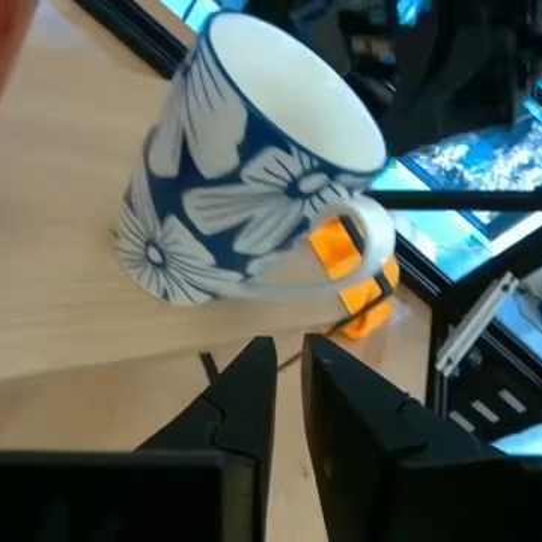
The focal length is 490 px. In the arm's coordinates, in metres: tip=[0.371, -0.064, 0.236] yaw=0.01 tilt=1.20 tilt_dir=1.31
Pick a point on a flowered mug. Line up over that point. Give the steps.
Flowered mug: pixel (240, 166)
Going straight down, the gripper lands at: (116, 490)
Gap right in the image ~ -0.010 m, after correcting for the viewing angle (in raw pixels, the point is right of the landing spot)
Gap up in the image ~ 0.074 m
Image right, in the arm's axes = (cos(yaw), sin(yaw)) = (cos(0.01), sin(0.01)) = (1.000, 0.010)
Image up, in the arm's axes = (-sin(yaw), cos(yaw)) = (-0.010, 1.000)
Move = gap right * image right + gap up * image up = -0.010 * (1.000, 0.010) + 0.074 * (-0.010, 1.000) = (-0.011, 0.074) m
New position = tip + move = (0.371, -0.064) + (-0.011, 0.074) = (0.360, 0.010) m
Length of the move = sqrt((-0.011)**2 + 0.074**2) = 0.075 m
Lined up before the move (within 0.02 m)? 0.075 >= 0.02, so no
